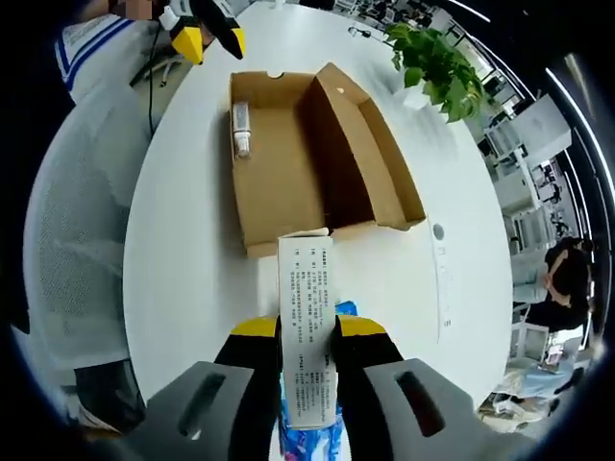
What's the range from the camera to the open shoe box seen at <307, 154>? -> Measured from the camera, the open shoe box seen at <307, 154> is 33.4 cm away.
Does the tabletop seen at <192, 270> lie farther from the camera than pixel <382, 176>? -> no
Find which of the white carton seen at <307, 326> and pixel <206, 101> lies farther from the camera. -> As for the white carton seen at <307, 326> and pixel <206, 101>, the farther away is pixel <206, 101>.
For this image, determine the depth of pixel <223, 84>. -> Relative to the camera, pixel <223, 84> sits at a depth of 33.8 cm.
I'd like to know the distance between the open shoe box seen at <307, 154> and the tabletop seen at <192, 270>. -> The distance of the open shoe box seen at <307, 154> from the tabletop seen at <192, 270> is about 25.9 cm.
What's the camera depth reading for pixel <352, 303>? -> The depth at pixel <352, 303> is 25.1 cm.
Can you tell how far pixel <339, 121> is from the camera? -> In camera coordinates, pixel <339, 121> has a depth of 26.7 cm.
